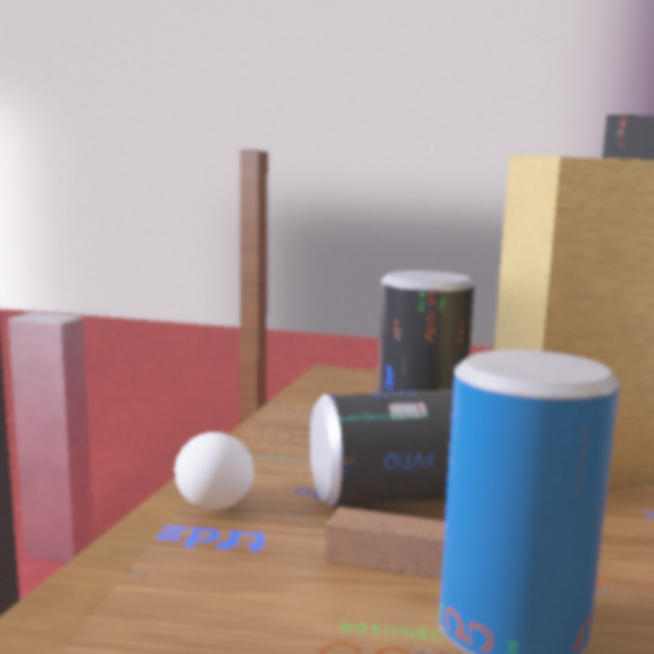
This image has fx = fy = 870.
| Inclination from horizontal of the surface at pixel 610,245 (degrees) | 90 degrees |
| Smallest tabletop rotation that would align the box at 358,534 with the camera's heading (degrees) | 73 degrees |
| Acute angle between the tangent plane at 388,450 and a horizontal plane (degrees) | 74 degrees |
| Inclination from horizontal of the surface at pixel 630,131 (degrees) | 90 degrees |
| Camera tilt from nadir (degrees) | 79 degrees |
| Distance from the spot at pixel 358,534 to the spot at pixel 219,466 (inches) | 3.8 in |
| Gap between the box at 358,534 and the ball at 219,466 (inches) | 2.6 in |
